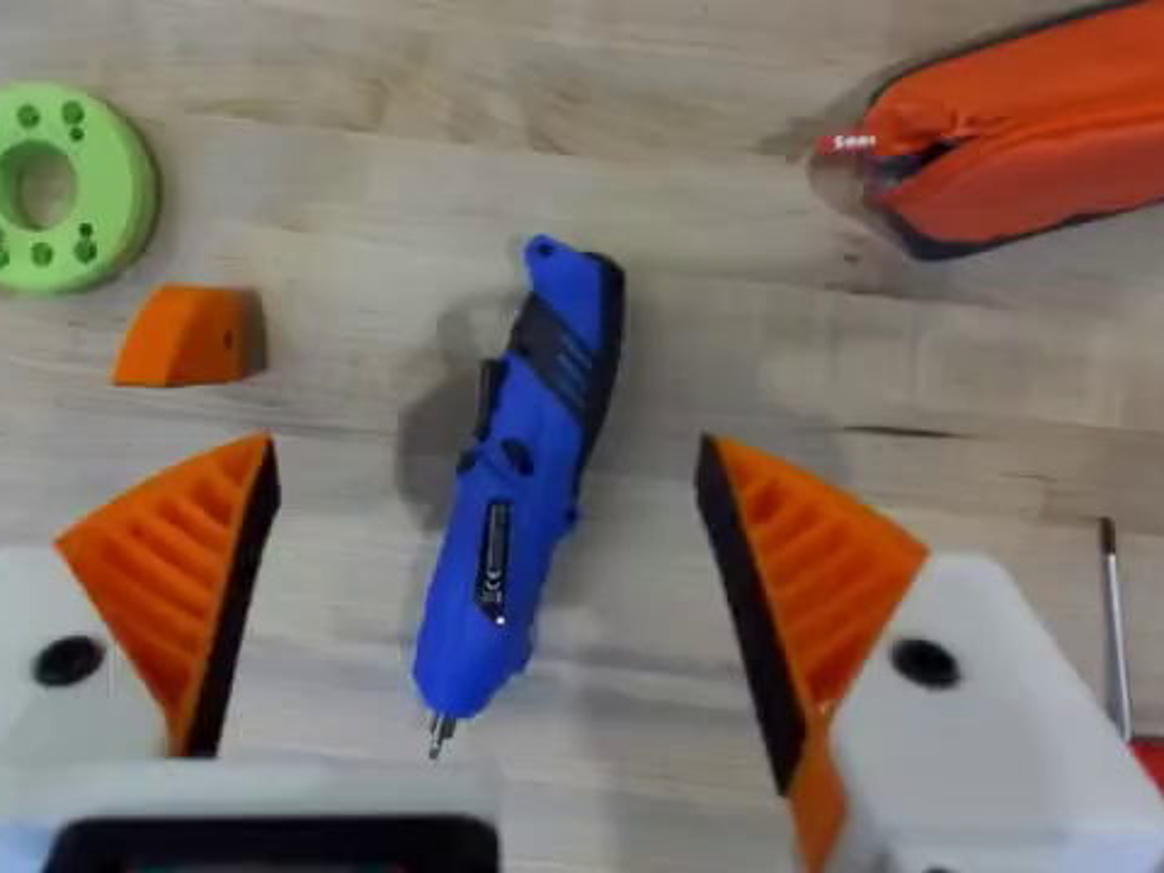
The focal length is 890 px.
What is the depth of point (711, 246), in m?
0.386
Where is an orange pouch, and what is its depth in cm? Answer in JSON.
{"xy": [1075, 120], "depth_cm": 29.4}
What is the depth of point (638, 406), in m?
0.393
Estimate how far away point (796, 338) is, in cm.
38.8
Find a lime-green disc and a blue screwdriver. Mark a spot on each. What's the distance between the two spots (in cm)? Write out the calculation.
Lime-green disc: pixel (30, 120), depth ≈ 37.4 cm
Blue screwdriver: pixel (549, 384), depth ≈ 35.6 cm
Gap across the image ≈ 24.5 cm
Depth gap = 37.4 - 35.6 = 1.8 cm
Total distance = √(gap across the image² + depth gap²) = √(24.5² + 1.8²) = 24.6 cm
